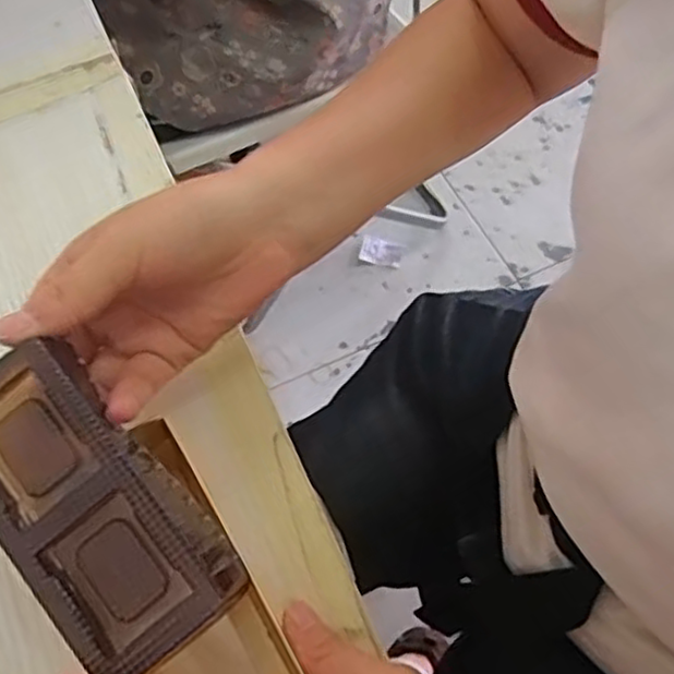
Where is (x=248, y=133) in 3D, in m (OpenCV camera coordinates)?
(-0.099, -0.226, 0.815)

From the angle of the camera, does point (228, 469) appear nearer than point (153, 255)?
No

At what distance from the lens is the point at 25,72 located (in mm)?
433

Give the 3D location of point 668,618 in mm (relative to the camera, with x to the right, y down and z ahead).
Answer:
(143, 121, 328)

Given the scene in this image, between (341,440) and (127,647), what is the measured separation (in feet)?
1.00

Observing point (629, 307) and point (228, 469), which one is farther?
point (228, 469)

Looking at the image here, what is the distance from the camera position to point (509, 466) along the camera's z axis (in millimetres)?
440

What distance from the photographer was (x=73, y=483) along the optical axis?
0.25m

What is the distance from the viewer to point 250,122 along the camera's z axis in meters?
0.81

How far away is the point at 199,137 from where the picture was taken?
31.20 inches

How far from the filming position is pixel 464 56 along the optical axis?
0.36 meters

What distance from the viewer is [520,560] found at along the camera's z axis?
0.42m

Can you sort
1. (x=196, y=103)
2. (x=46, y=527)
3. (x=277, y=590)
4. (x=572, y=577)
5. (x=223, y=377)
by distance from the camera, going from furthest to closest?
(x=196, y=103)
(x=572, y=577)
(x=223, y=377)
(x=277, y=590)
(x=46, y=527)

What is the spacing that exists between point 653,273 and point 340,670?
0.548 ft

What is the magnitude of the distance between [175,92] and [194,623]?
24.94 inches

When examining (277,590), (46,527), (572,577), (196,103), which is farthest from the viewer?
(196,103)

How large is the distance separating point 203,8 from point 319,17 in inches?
4.80

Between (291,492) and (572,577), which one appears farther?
(572,577)

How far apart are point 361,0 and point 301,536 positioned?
63.7 cm

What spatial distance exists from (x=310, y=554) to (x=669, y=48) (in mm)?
225

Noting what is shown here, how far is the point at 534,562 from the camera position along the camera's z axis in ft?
1.33

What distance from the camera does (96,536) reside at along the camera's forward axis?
0.25 m

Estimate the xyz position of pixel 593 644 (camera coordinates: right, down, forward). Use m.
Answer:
(0.135, 0.160, 0.399)
